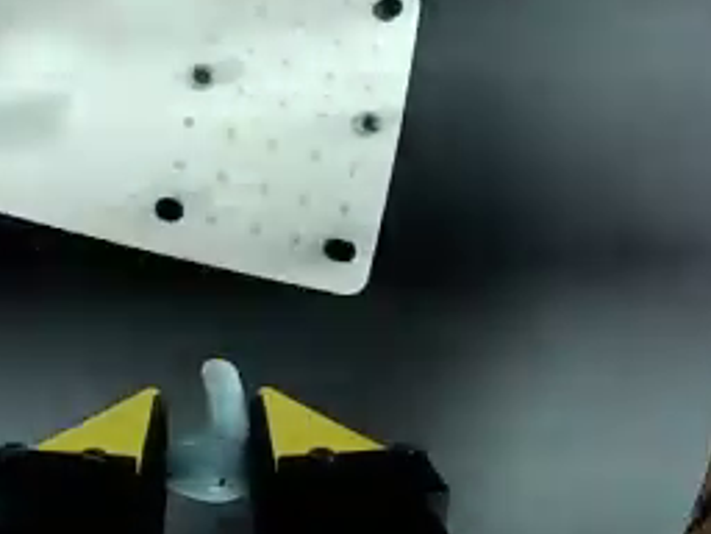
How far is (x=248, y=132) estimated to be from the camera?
257 millimetres

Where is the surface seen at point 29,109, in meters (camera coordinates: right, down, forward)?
(-0.139, -0.066, 0.219)

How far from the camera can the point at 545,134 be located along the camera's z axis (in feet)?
1.072

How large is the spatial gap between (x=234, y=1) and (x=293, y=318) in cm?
15.2

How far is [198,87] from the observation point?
0.243 meters

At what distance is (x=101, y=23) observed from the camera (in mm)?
226

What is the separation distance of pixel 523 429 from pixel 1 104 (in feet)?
1.094

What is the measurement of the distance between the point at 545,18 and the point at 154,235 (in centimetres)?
25.8

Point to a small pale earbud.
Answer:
(215, 376)

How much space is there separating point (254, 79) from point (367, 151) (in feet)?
0.211

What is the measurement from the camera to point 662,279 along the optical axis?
381 millimetres

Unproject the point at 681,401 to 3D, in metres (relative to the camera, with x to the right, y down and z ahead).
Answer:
(0.263, 0.112, 0.408)

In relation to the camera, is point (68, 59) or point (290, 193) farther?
point (290, 193)

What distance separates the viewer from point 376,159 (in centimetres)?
28.1

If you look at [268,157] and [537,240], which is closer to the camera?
[268,157]

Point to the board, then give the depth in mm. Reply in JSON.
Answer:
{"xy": [68, 134], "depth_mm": 227}

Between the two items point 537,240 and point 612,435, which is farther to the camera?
point 612,435

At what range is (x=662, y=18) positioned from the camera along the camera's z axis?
0.366m

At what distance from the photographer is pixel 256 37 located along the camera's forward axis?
0.831ft
